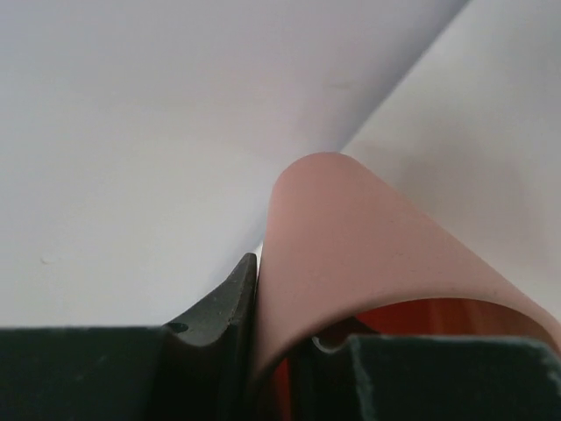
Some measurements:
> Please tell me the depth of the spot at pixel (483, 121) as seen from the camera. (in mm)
~155 millimeters
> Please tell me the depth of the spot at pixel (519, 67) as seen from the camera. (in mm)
~143 millimeters
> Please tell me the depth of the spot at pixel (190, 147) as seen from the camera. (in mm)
~190 millimeters
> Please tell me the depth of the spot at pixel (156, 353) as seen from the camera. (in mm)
~33 millimeters
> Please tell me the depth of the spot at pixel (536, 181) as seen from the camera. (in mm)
~142 millimeters
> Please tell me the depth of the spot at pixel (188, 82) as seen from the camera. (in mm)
~157 millimeters
